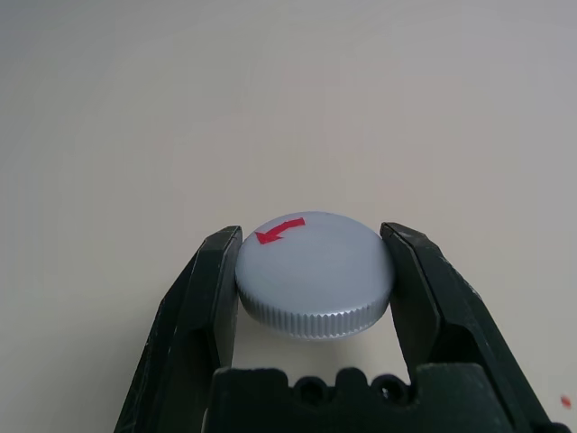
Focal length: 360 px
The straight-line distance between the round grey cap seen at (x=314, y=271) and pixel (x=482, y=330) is 47 millimetres.
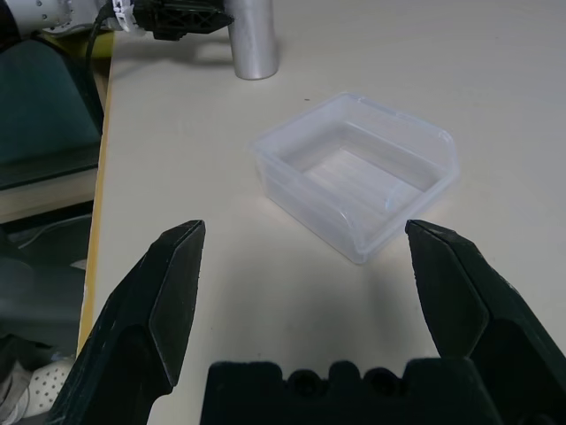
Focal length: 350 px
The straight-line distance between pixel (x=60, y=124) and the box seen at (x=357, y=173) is 1640 millimetres.
